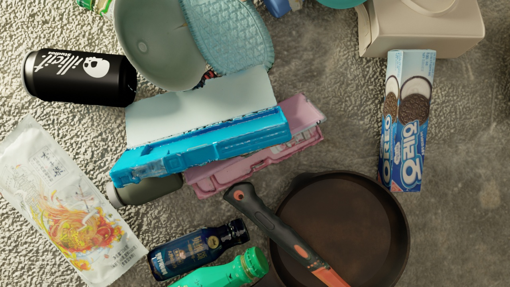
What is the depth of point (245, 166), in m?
0.522
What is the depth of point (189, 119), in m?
0.512
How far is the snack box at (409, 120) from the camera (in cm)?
58.9
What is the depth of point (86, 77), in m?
0.518
